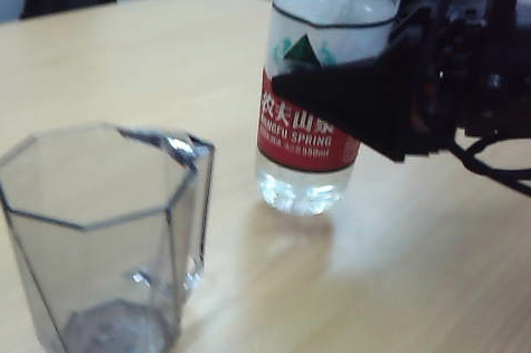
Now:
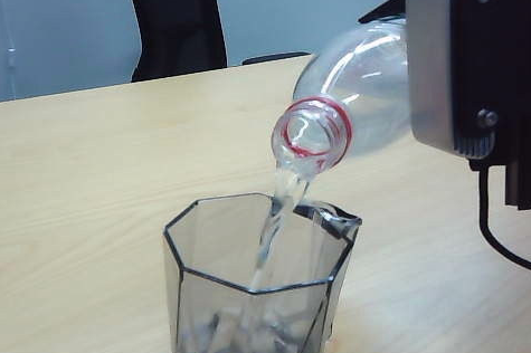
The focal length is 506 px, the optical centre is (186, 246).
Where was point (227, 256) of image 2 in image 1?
[81, 197]
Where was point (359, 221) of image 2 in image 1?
[211, 150]
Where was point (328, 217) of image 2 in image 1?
[177, 145]
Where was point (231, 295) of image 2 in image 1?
[66, 235]
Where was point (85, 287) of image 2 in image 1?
out of view
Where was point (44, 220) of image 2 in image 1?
out of view
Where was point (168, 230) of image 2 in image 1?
out of view
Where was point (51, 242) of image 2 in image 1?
out of view
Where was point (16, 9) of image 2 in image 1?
out of view
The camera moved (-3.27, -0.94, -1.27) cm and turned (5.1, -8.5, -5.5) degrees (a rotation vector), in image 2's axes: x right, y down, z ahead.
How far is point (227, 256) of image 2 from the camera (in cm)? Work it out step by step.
Same point in image 1: (81, 197)
Lens distortion: small
Corrected for the turn = (81, 197) rotated by (-5.1, 8.5, 5.5) degrees = (161, 237)
Shift in x = 161 - 227 = -66 px
Pixels from centre = 161 - 186 = -25 px
Depth = (focal length × move right - pixels from centre × move ahead) / shift = (506 × (-3.27) - (-25) × (-1.27)) / (-66) = (-1654.62 - 31.75) / (-66) = -1686.37 / (-66) = 25.6 cm
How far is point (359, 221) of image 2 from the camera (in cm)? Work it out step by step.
Same point in image 1: (211, 150)
Lens distortion: small
Corrected for the turn = (211, 150) rotated by (-5.1, 8.5, 5.5) degrees = (294, 201)
Shift in x = 294 - 359 = -65 px
Pixels from centre = 294 - 186 = 108 px
Depth = (focal length × move right - pixels from centre × move ahead) / shift = (506 × (-3.27) - 108 × (-1.27)) / (-65) = (-1654.62 - (-137.16)) / (-65) = -1517.46 / (-65) = 23.3 cm
